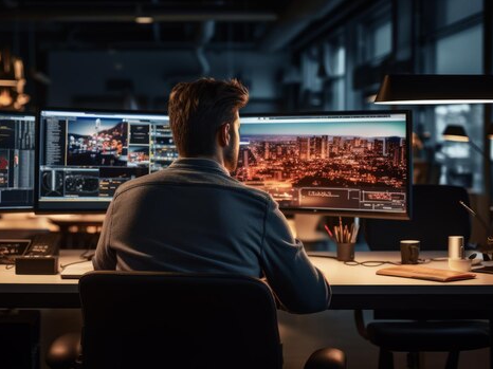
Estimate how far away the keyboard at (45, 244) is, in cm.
281.2
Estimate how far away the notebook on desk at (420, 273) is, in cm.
265.2
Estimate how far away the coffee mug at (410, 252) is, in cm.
298.4
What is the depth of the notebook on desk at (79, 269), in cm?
268.8
